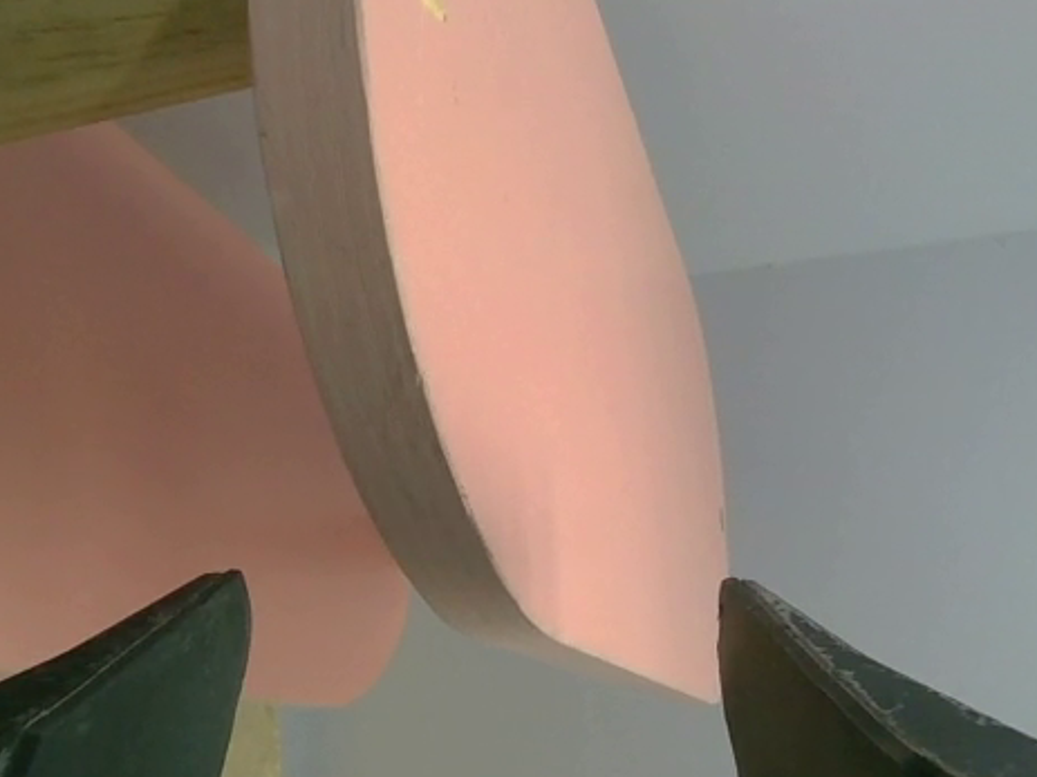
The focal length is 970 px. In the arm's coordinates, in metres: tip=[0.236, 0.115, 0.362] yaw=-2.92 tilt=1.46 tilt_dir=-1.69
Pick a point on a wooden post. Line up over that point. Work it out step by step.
Wooden post: at (57, 25)
Spot straight below the gripper: (479, 598)
Gap right in the image ≈ -0.057 m
Gap up in the image ≈ 0.073 m
Image right, in the arm's axes = (cos(yaw), sin(yaw)) = (cos(-2.92), sin(-2.92)) = (-0.976, -0.220)
Image up, in the arm's axes = (-sin(yaw), cos(yaw)) = (0.220, -0.976)
Move = gap right × image right + gap up × image up = -0.057 × (-0.976, -0.220) + 0.073 × (0.220, -0.976) = (0.072, -0.059) m
Target = tip + move = (0.236, 0.115) + (0.072, -0.059) = (0.308, 0.056) m
Distance to move = √(0.072² + (-0.059)²) = 0.093 m
Lined up before the move (within 0.02 m)? 0.093 ≥ 0.02, so no
